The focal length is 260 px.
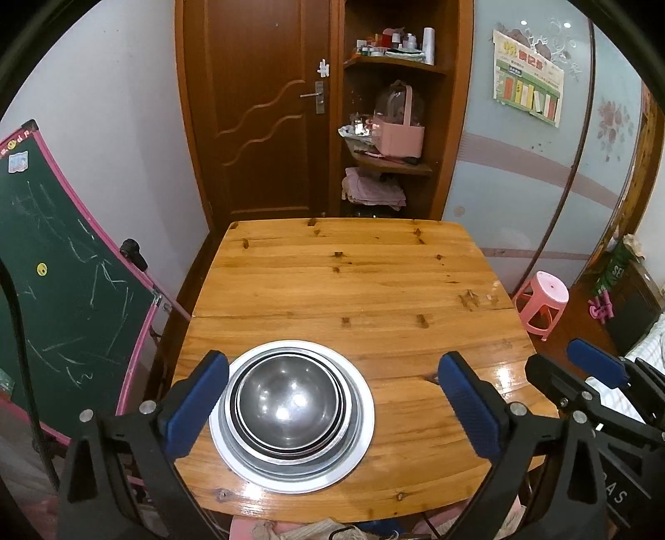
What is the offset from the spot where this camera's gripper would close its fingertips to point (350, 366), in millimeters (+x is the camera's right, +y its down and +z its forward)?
(29, 89, 225)

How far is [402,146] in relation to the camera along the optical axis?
900 millimetres

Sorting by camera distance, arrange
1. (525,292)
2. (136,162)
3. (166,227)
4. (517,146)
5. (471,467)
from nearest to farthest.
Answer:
(471,467)
(517,146)
(136,162)
(166,227)
(525,292)

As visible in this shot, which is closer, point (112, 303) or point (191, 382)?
point (191, 382)

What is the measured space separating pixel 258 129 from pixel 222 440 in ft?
4.845

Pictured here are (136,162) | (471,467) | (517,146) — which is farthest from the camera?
(136,162)

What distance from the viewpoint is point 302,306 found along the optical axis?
461 mm

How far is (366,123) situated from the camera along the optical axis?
3.577 ft

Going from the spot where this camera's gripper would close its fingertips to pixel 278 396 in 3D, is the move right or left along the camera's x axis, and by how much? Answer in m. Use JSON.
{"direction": "left", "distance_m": 0.059}

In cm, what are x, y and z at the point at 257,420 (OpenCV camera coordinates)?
(-7.9, 15.1, 24.1)

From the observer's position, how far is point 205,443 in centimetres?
27.6

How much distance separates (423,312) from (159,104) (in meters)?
1.450

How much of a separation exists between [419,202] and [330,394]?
980 mm

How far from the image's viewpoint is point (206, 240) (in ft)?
5.307

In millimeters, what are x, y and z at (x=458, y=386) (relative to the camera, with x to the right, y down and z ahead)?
(52, 43, 88)

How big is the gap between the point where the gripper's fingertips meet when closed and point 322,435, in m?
0.163

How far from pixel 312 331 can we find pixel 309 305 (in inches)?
2.20

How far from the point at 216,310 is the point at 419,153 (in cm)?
95.8

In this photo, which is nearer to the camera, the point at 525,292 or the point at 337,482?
the point at 337,482

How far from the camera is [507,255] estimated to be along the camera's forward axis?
1.141 metres

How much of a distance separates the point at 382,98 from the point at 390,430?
1.123m

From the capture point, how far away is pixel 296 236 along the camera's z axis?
0.612 meters

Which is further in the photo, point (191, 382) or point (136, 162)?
point (136, 162)

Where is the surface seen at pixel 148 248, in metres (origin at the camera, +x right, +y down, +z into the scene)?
(-0.852, -0.154, 0.966)

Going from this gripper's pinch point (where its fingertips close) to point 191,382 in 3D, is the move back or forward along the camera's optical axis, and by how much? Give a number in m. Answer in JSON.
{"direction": "back", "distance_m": 0.050}

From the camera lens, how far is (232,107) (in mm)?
1119

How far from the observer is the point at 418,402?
0.331 metres
